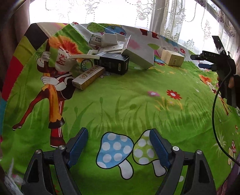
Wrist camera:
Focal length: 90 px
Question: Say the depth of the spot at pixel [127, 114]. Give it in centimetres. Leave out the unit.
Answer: 14.3

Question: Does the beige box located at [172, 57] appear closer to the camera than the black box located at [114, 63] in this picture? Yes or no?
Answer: no

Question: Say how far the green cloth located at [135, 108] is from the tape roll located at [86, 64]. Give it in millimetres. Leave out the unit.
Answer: 171

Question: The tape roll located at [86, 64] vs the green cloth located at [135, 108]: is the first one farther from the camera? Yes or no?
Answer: yes

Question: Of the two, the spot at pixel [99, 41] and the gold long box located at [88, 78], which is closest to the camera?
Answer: gold long box located at [88, 78]

